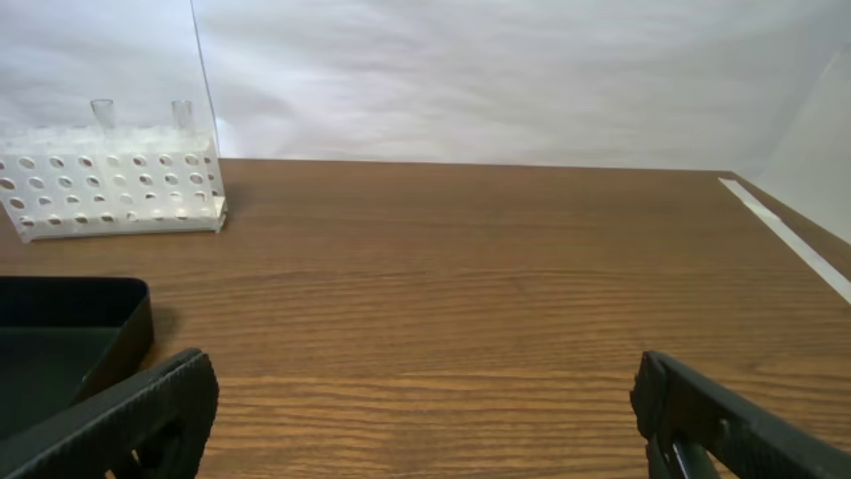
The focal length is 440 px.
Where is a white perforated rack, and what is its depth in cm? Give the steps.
Pixel: (128, 180)
Edges: (109, 131), (114, 233)
Span in pixels = √((114 - 109)² + (233 - 131)²) = 102 px
Physical span ≈ 9.9 cm
Distance = focal length × physical span / span in pixels = 440 × 9.9 / 102 = 42.7 cm
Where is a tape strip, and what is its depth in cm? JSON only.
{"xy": [831, 277], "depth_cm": 45.9}
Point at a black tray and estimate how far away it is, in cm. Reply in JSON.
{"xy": [75, 319], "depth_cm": 32.0}
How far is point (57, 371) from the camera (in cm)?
29.1
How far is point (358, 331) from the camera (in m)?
0.346
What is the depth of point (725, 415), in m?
0.068
